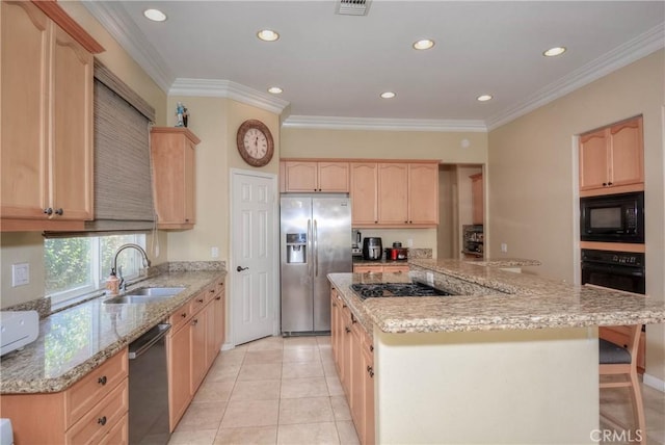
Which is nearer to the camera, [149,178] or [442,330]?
[442,330]

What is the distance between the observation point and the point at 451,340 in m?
1.30

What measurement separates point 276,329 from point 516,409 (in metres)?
3.22

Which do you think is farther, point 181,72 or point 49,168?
point 181,72

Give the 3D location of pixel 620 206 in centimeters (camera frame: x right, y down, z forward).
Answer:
(256, -14, 291)

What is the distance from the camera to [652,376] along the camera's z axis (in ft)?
8.79

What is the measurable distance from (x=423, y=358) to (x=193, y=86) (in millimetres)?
3516

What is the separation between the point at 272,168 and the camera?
13.5ft

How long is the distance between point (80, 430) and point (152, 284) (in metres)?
1.68

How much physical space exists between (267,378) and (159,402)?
3.94 ft

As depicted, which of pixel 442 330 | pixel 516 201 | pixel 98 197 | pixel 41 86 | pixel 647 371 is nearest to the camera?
pixel 442 330

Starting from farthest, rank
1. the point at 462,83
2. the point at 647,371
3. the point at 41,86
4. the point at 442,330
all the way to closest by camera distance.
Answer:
the point at 462,83
the point at 647,371
the point at 41,86
the point at 442,330

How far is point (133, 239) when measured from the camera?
3.00 meters

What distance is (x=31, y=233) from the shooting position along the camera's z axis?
69.0 inches

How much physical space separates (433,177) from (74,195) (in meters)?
4.14

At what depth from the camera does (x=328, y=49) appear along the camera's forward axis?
2.90 meters

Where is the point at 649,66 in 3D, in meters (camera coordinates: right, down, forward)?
(2.63, -1.29, 2.71)

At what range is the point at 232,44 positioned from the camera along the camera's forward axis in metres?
2.80

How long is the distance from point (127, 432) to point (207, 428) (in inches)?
32.0

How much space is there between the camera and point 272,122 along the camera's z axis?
13.6ft

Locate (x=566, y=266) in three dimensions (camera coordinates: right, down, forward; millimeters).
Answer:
(2544, 479, 3549)

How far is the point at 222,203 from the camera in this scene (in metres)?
3.57

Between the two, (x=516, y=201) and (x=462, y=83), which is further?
(x=516, y=201)
